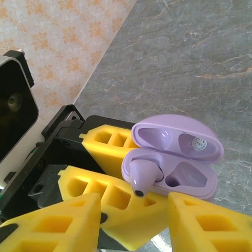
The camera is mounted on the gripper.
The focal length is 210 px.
Say whether the lilac case near (x=202, y=183) is left of the gripper. (yes/no) Answer: No
